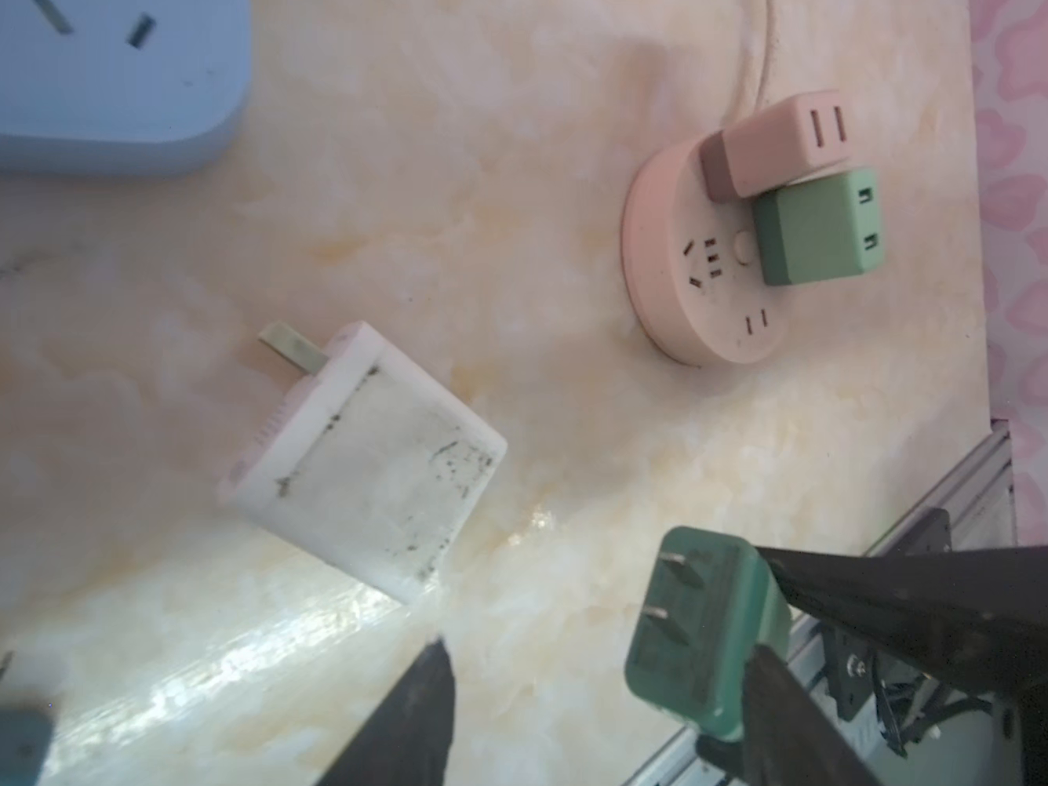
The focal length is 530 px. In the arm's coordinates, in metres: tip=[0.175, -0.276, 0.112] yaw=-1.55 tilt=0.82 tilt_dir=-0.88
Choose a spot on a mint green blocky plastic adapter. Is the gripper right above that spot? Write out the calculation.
Mint green blocky plastic adapter: at (715, 609)
Going straight down, the gripper lands at: (436, 565)
Error right in the picture ≈ 0.032 m
Error up in the picture ≈ 0.002 m
Picture right, in the arm's axes = (cos(yaw), sin(yaw)) = (cos(-1.55), sin(-1.55)) = (0.021, -1.000)
Picture up, in the arm's axes = (-sin(yaw), cos(yaw)) = (1.000, 0.021)
Move = error right × picture right + error up × picture up = 0.032 × (0.021, -1.000) + 0.002 × (1.000, 0.021) = (0.003, -0.032) m
Target = tip + move = (0.175, -0.276) + (0.003, -0.032) = (0.178, -0.308) m
Distance to move = √(0.003² + (-0.032)²) = 0.032 m
Lined up (within 0.02 m)? 0.032 ≥ 0.02, so no
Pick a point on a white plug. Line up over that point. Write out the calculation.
White plug: at (365, 468)
Going straight down, the gripper lands at: (436, 565)
Error right in the picture ≈ -0.019 m
Error up in the picture ≈ 0.027 m
Picture right, in the arm's axes = (cos(yaw), sin(yaw)) = (cos(-1.55), sin(-1.55)) = (0.021, -1.000)
Picture up, in the arm's axes = (-sin(yaw), cos(yaw)) = (1.000, 0.021)
Move = error right × picture right + error up × picture up = -0.019 × (0.021, -1.000) + 0.027 × (1.000, 0.021) = (0.027, 0.020) m
Target = tip + move = (0.175, -0.276) + (0.027, 0.020) = (0.202, -0.256) m
Distance to move = √(0.027² + 0.020²) = 0.034 m
Already lined up (within 0.02 m)? 0.034 ≥ 0.02, so no
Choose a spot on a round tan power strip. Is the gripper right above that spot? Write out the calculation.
Round tan power strip: at (710, 308)
Going straight down, the gripper lands at: (436, 565)
Error right in the picture ≈ 0.123 m
Error up in the picture ≈ 0.077 m
Picture right, in the arm's axes = (cos(yaw), sin(yaw)) = (cos(-1.55), sin(-1.55)) = (0.021, -1.000)
Picture up, in the arm's axes = (-sin(yaw), cos(yaw)) = (1.000, 0.021)
Move = error right × picture right + error up × picture up = 0.123 × (0.021, -1.000) + 0.077 × (1.000, 0.021) = (0.080, -0.121) m
Target = tip + move = (0.175, -0.276) + (0.080, -0.121) = (0.255, -0.397) m
Distance to move = √(0.080² + (-0.121)²) = 0.145 m
Lined up (within 0.02 m)? 0.145 ≥ 0.02, so no
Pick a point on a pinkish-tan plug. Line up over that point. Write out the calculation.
Pinkish-tan plug: at (788, 138)
Going straight down, the gripper lands at: (436, 565)
Error right in the picture ≈ 0.114 m
Error up in the picture ≈ 0.130 m
Picture right, in the arm's axes = (cos(yaw), sin(yaw)) = (cos(-1.55), sin(-1.55)) = (0.021, -1.000)
Picture up, in the arm's axes = (-sin(yaw), cos(yaw)) = (1.000, 0.021)
Move = error right × picture right + error up × picture up = 0.114 × (0.021, -1.000) + 0.130 × (1.000, 0.021) = (0.132, -0.111) m
Target = tip + move = (0.175, -0.276) + (0.132, -0.111) = (0.307, -0.387) m
Distance to move = √(0.132² + (-0.111)²) = 0.172 m
Already lined up (within 0.02 m)? 0.172 ≥ 0.02, so no
